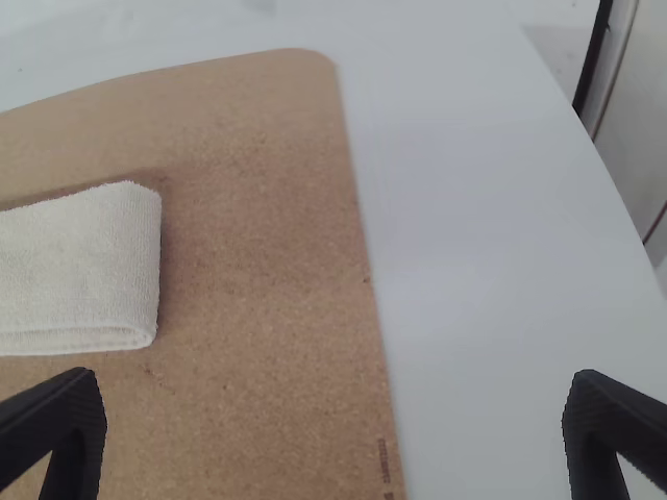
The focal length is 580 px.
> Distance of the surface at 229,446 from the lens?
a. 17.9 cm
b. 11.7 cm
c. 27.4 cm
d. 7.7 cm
c
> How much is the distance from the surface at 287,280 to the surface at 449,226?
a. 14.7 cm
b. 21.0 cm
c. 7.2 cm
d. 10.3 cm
d
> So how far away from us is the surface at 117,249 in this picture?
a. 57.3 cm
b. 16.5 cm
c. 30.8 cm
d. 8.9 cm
c
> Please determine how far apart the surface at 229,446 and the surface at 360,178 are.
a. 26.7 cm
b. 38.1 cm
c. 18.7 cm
c
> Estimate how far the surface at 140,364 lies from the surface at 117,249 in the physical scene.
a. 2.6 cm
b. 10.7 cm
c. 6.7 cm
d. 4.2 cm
c
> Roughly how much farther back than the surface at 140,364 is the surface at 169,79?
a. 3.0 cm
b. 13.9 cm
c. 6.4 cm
b
